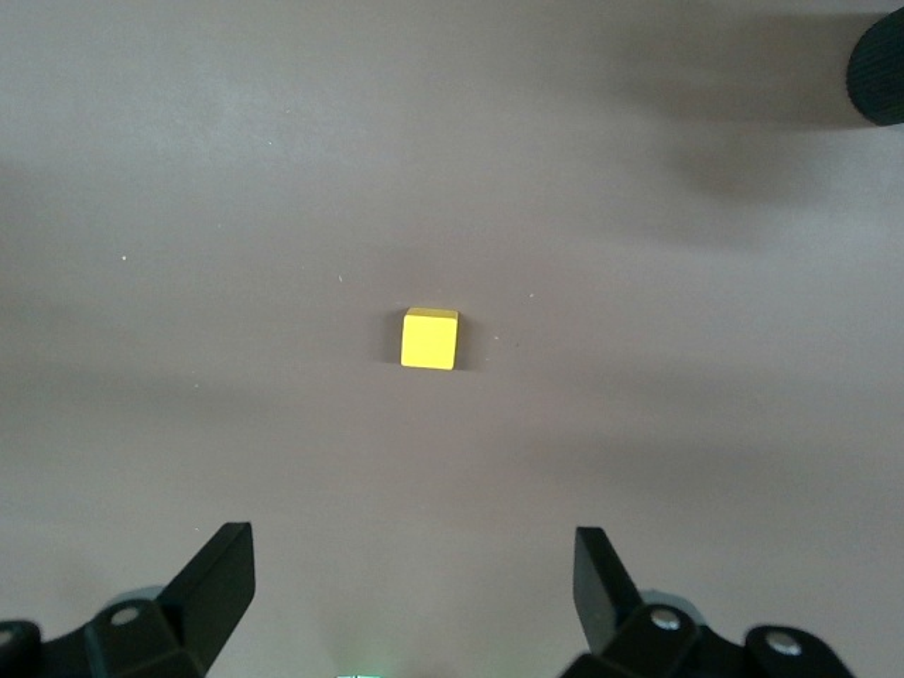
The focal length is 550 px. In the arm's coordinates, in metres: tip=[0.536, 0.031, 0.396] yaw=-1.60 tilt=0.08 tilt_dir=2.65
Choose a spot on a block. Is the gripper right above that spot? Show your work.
Block: pixel (430, 339)
Spot straight below the gripper: (453, 335)
Gap right in the picture ≈ -0.022 m
Gap up in the picture ≈ -0.004 m
Picture right, in the arm's axes = (cos(yaw), sin(yaw)) = (cos(-1.60), sin(-1.60)) = (-0.029, -1.000)
Picture up, in the arm's axes = (-sin(yaw), cos(yaw)) = (1.000, -0.029)
Move = gap right × picture right + gap up × picture up = -0.022 × (-0.029, -1.000) + (-0.004) × (1.000, -0.029) = (-0.003, 0.022) m
New position = tip + move = (0.536, 0.031) + (-0.003, 0.022) = (0.533, 0.053) m
Length of the move = √((-0.003)² + 0.022²) = 0.022 m
Lined up (within 0.02 m)? 0.022 ≥ 0.02, so no
